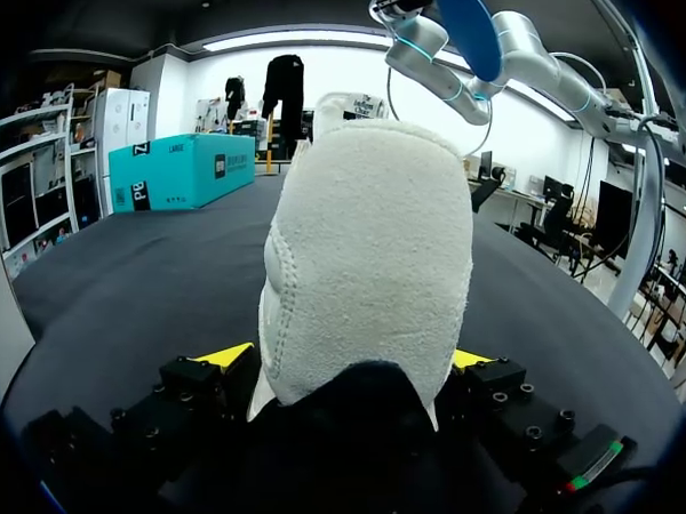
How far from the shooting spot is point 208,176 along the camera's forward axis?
0.45 metres

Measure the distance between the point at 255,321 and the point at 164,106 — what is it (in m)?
3.83

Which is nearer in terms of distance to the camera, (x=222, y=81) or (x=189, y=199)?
(x=189, y=199)

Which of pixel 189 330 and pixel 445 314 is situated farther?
pixel 189 330

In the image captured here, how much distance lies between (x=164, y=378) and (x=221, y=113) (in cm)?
378.2

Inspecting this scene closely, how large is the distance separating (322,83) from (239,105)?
1.22 m

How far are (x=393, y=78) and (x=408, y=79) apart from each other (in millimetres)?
212

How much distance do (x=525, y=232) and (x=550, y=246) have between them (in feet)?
1.37

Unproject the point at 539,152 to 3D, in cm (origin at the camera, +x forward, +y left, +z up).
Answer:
(289.5, -344.5, 184.5)

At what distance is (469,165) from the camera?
9.129ft

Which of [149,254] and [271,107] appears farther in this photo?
[271,107]

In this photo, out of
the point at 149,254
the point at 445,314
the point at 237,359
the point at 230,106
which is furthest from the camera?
the point at 230,106

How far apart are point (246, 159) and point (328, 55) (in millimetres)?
3031

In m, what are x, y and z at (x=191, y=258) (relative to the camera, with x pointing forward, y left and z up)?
(0.232, 0.169, -0.002)

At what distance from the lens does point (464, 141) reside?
2.90 m

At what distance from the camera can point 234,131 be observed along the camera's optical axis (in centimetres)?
242.9

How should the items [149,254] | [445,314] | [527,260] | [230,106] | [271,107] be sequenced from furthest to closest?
1. [230,106]
2. [271,107]
3. [527,260]
4. [149,254]
5. [445,314]

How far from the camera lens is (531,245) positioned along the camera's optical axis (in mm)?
2553

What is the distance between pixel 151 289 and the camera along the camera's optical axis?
170 millimetres

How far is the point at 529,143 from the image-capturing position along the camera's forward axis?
2.85 meters

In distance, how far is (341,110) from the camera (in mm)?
174

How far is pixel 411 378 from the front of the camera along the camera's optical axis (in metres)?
0.06

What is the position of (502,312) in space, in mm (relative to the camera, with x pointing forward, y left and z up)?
(187, -150, -52)
